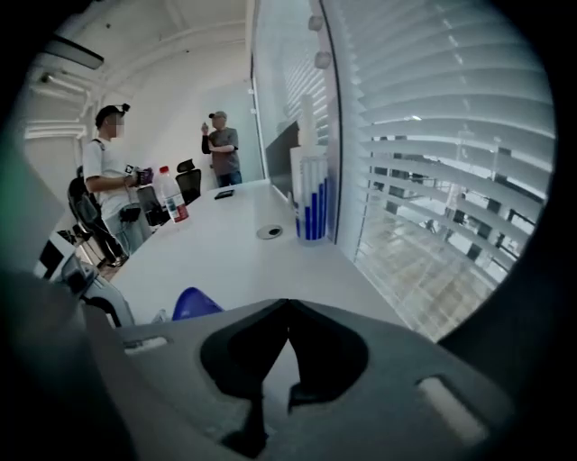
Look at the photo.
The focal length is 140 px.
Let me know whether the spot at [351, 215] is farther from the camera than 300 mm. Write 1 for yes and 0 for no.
0
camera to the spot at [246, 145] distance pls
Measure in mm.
1805 mm
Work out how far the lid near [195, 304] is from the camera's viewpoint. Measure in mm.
123 mm
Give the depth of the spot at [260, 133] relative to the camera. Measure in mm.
1697 mm
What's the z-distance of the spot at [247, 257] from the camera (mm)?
261 mm
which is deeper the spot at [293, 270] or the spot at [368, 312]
the spot at [293, 270]
